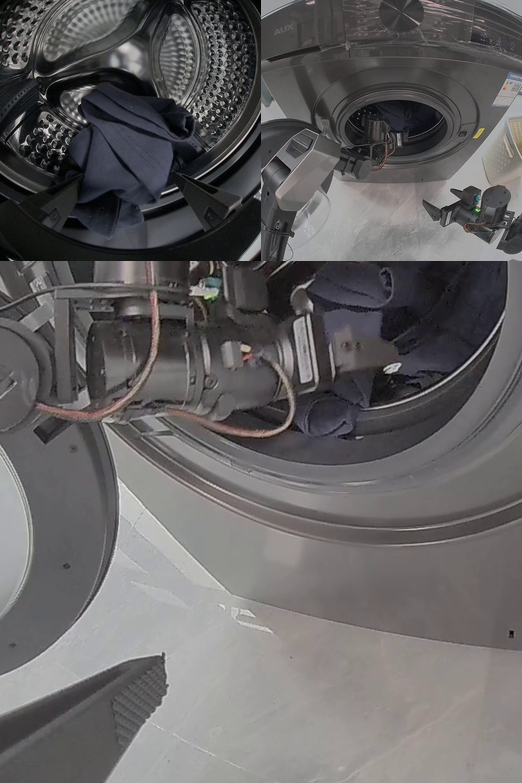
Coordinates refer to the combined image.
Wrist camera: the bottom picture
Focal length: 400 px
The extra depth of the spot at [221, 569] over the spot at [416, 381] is 265 mm.
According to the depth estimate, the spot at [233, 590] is 647 mm from the camera.
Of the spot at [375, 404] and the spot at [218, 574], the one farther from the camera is the spot at [218, 574].
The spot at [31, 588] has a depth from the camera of 390 mm.
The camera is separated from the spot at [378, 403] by 308 mm.
